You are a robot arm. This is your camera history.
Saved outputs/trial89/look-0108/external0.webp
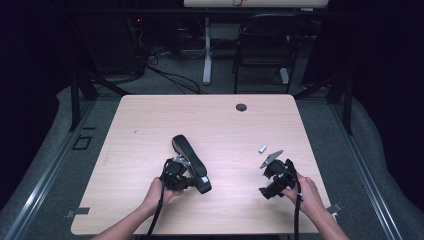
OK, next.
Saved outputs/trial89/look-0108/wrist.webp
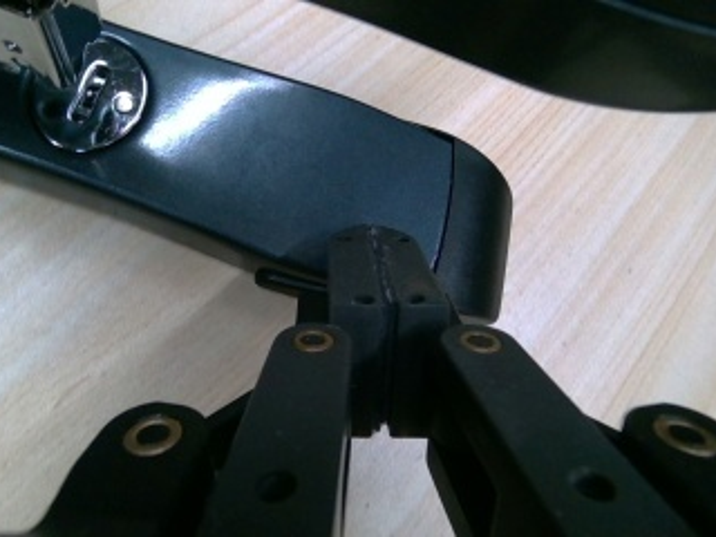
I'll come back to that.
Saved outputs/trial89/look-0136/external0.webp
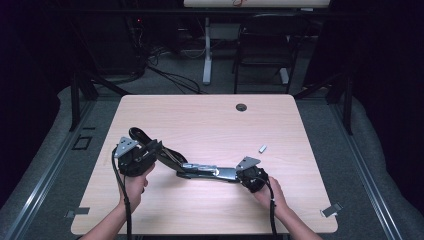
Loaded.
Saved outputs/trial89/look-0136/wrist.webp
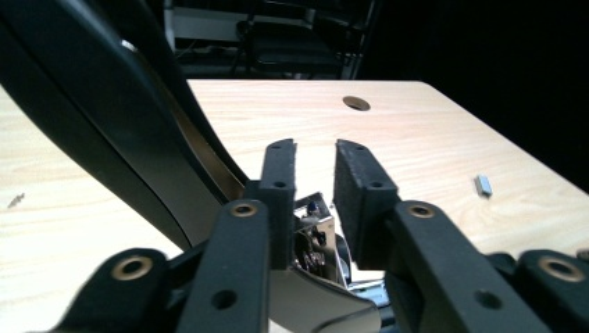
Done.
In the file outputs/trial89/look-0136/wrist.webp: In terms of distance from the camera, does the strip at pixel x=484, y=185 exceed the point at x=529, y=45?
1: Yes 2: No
2: No

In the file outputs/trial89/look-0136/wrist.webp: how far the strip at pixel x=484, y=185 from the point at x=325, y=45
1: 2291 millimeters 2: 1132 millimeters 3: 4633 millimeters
2: 1132 millimeters

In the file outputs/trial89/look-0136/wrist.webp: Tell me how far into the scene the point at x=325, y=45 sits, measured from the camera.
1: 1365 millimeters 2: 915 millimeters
1: 1365 millimeters

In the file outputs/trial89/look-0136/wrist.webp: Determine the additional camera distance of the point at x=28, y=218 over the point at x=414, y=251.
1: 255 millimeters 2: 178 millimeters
2: 178 millimeters

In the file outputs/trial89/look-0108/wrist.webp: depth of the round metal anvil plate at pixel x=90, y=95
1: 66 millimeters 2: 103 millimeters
2: 103 millimeters

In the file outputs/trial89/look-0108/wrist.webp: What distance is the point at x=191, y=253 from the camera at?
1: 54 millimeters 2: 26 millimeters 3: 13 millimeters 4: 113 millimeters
4: 113 millimeters

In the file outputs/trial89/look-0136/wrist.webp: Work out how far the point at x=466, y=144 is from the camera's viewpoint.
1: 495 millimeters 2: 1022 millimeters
1: 495 millimeters

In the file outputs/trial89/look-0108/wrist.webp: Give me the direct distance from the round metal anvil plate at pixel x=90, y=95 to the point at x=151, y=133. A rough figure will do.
19 millimeters

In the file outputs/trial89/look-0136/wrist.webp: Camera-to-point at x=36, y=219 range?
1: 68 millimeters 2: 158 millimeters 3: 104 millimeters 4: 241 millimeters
4: 241 millimeters

